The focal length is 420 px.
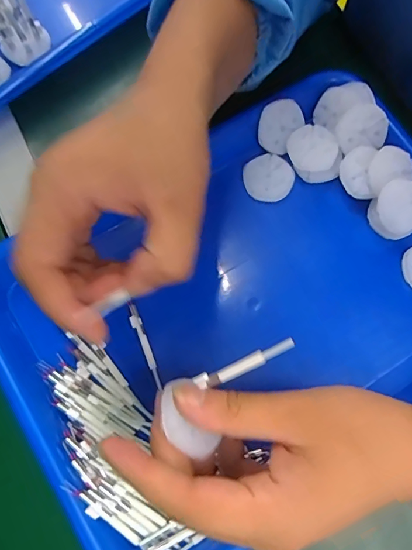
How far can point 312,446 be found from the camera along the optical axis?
0.182 meters

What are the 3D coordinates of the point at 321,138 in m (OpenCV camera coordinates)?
(0.089, -0.103, 0.325)

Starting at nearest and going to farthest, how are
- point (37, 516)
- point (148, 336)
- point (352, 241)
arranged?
point (148, 336), point (352, 241), point (37, 516)

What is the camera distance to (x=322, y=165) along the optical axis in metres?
0.320

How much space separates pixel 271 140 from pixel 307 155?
3.0cm

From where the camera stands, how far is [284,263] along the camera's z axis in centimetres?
33.2

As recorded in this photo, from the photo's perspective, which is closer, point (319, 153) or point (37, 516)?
point (319, 153)

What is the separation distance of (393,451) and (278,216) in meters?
0.198

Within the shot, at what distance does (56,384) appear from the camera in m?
0.282

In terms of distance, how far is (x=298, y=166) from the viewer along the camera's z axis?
32.2cm

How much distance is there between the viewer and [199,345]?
0.307m

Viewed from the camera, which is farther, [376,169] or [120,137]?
[376,169]

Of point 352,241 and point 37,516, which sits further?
point 37,516

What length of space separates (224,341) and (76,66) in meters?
0.265

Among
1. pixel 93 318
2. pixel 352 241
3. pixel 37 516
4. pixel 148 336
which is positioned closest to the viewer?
pixel 93 318

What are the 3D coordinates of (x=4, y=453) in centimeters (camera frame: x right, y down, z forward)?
(-35.6, 31.9, 76.7)

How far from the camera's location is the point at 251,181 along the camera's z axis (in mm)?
330

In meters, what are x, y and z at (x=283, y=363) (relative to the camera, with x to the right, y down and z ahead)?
(0.057, 0.065, 0.304)

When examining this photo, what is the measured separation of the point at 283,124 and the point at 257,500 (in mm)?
263

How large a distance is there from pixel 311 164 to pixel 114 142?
0.541ft

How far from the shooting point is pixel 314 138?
325 millimetres

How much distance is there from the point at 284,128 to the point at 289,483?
25.4 centimetres

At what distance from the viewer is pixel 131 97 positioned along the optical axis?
0.225 metres
